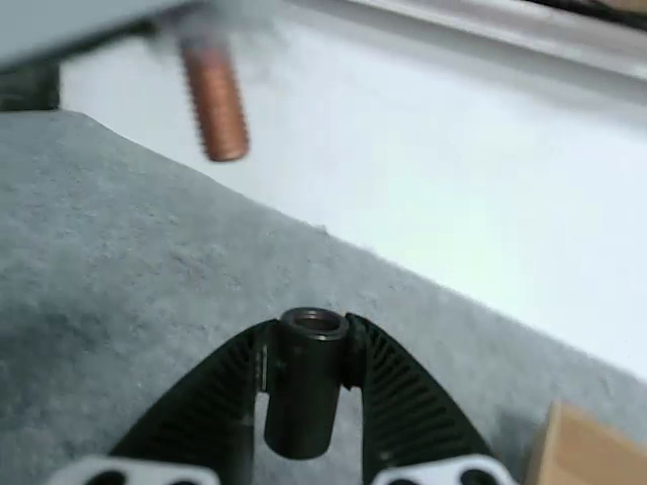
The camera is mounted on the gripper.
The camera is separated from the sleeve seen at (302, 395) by 11.5 cm.
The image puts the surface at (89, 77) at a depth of 61.8 cm.
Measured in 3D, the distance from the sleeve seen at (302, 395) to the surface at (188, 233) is 35.5 cm.
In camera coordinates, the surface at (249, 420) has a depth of 8.8 cm.
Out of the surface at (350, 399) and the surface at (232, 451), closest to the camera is the surface at (232, 451).
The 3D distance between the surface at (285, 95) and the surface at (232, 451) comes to 46.2 cm.
